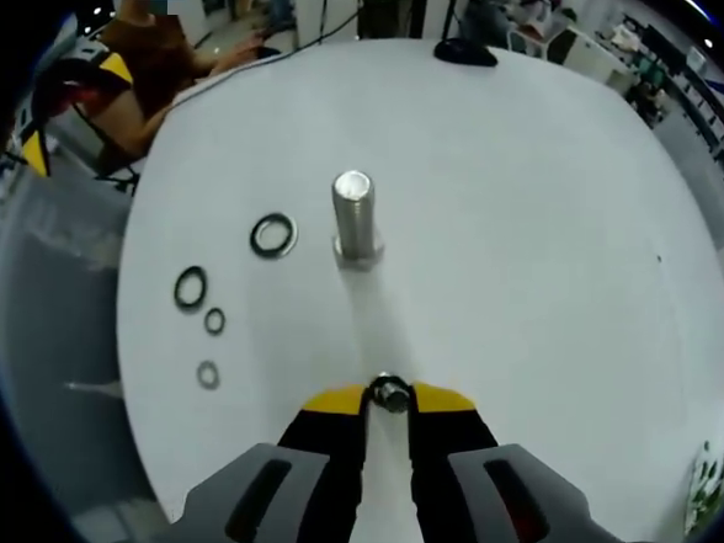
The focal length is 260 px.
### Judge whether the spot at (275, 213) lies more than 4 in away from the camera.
yes

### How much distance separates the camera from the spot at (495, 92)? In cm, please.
Estimated at 25.1 cm.

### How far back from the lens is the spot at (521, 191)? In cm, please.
I'd say 18.9 cm.

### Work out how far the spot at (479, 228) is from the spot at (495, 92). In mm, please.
Somewhere around 234 mm.

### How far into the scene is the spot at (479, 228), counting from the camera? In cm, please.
Roughly 17.6 cm.

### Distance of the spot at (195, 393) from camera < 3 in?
no

